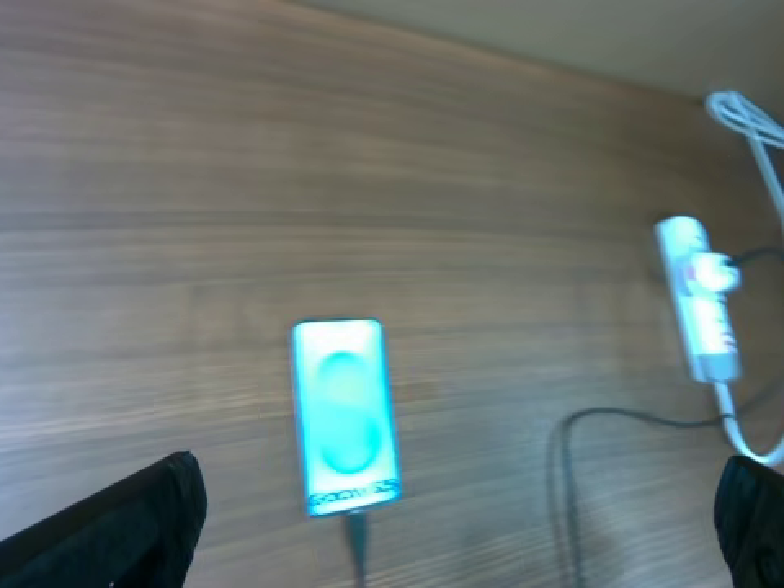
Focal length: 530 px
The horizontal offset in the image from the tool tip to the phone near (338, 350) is one hundred three millimetres to the left.
